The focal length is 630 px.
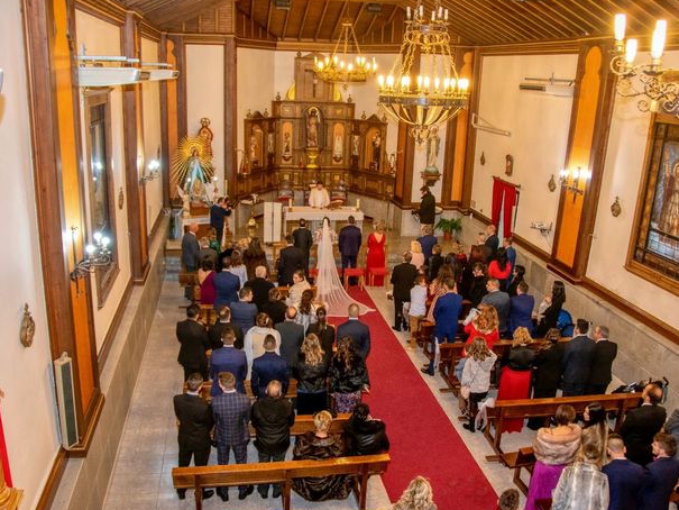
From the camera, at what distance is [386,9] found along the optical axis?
1805 centimetres

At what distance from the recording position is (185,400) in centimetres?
649

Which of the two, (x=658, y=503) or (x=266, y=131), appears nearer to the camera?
(x=658, y=503)

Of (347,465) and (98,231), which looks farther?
(98,231)

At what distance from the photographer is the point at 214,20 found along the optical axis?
16.1 meters

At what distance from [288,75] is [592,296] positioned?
40.7ft

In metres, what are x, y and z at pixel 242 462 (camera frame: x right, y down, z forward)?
(-1.10, 2.35, 7.13)

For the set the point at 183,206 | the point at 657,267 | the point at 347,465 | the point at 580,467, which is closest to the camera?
the point at 580,467

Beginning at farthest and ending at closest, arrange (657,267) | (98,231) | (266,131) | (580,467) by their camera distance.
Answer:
1. (266,131)
2. (657,267)
3. (98,231)
4. (580,467)

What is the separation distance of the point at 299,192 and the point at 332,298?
8739 millimetres

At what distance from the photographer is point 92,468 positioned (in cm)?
619

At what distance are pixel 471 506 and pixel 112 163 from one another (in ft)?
21.3

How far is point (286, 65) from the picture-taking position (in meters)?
19.7

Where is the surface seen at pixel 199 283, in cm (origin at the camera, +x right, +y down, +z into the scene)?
(-269, 55, 1202)

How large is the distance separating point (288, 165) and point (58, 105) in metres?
15.2

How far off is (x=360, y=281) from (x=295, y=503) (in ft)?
23.3

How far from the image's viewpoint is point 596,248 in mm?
11051

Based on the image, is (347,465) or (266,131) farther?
(266,131)

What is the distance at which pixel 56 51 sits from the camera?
17.1 ft

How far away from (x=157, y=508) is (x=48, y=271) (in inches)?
124

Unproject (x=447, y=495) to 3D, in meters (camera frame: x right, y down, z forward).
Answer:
(1.24, 2.77, 7.23)

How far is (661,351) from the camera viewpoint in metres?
8.97

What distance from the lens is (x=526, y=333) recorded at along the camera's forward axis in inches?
323
